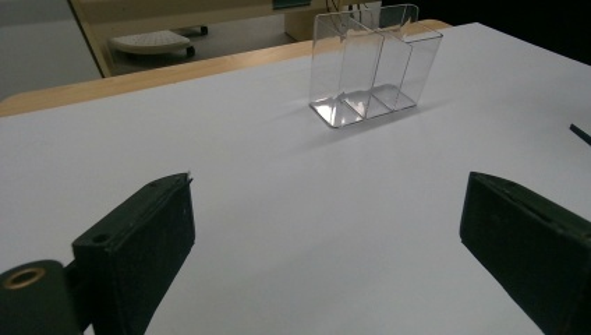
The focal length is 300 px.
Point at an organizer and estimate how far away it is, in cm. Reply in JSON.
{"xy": [374, 50], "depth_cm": 28.3}
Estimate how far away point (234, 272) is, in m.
0.21
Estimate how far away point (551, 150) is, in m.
0.32
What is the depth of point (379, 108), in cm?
34.1
